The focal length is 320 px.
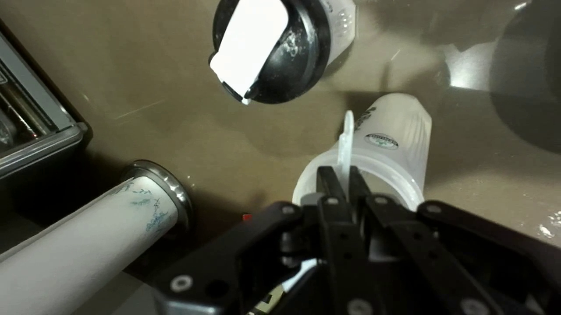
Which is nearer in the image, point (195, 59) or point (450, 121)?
point (450, 121)

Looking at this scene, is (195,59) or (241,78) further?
(195,59)

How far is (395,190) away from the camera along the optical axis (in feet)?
0.66

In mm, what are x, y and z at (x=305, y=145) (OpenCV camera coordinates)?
(32, -17, 441)

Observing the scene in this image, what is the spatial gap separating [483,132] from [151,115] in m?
0.50

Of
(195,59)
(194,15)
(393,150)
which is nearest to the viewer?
(393,150)

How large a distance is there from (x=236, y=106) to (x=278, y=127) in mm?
71

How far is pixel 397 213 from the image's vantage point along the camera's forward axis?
4.67 inches

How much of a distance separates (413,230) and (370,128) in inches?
6.57

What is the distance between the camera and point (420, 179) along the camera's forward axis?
9.05 inches

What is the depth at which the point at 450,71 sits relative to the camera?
1.049ft

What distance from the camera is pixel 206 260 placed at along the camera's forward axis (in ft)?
0.31

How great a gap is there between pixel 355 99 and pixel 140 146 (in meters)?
0.44

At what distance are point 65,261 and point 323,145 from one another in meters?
0.42

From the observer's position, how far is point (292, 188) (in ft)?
1.60

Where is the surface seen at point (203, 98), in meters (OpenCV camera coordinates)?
(-0.121, -0.092, 0.490)

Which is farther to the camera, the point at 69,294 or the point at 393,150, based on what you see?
the point at 69,294

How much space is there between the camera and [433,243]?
94 millimetres

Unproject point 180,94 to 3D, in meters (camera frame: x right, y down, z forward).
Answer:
(-0.161, -0.100, 0.508)

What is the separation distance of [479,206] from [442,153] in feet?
0.25

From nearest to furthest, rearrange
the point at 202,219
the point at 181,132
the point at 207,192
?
the point at 181,132, the point at 207,192, the point at 202,219

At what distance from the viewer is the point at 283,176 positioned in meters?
0.49

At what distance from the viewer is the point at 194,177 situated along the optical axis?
0.59m
